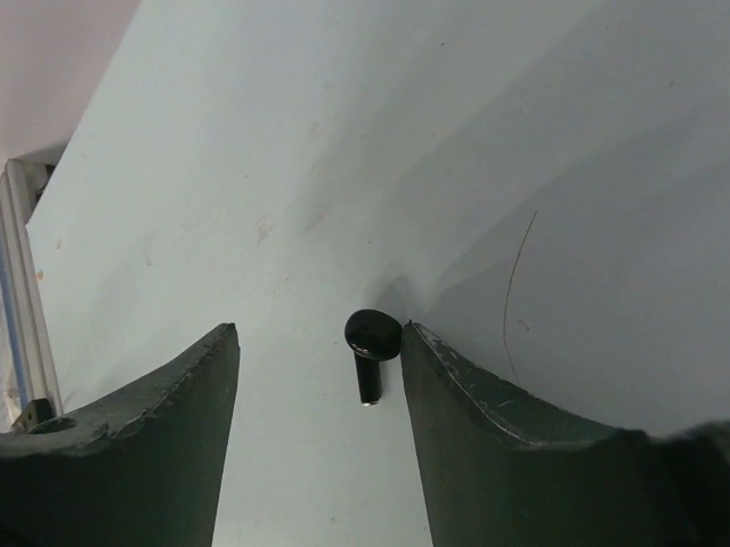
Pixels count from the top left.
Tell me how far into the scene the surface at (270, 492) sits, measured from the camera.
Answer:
19.2 centimetres.
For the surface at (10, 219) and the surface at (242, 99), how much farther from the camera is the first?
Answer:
19.1 centimetres.
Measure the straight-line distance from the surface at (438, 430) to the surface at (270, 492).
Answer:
11.7 centimetres.
